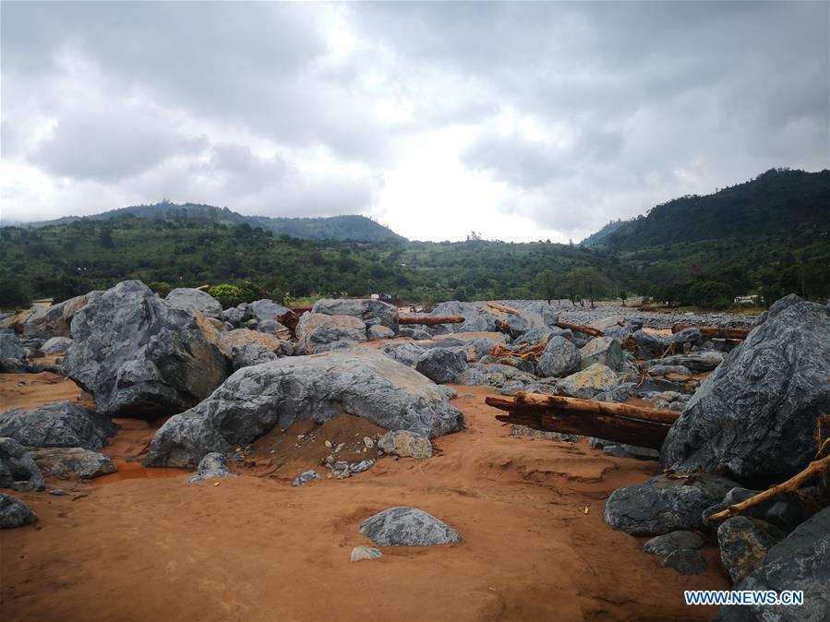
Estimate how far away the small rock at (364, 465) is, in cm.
613.1
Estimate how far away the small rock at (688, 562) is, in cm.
344.9
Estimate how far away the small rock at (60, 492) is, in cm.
518.4
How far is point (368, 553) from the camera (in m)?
3.539
